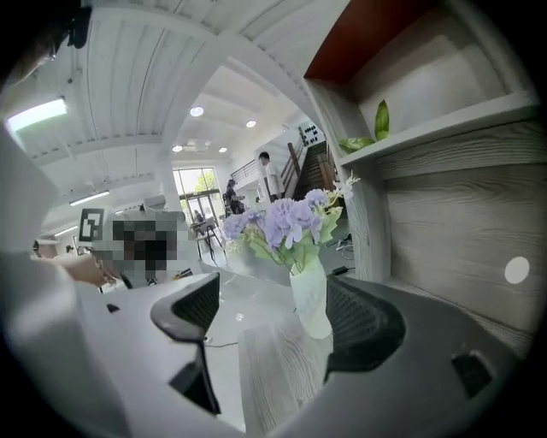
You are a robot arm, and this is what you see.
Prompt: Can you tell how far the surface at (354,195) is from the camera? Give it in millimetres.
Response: 225

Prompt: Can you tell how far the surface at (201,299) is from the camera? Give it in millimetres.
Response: 61

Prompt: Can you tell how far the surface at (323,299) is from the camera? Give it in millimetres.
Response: 184

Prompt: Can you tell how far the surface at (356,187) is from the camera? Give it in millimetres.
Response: 225

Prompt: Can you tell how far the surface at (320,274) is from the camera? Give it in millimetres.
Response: 182

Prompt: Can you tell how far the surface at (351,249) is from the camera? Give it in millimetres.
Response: 1152

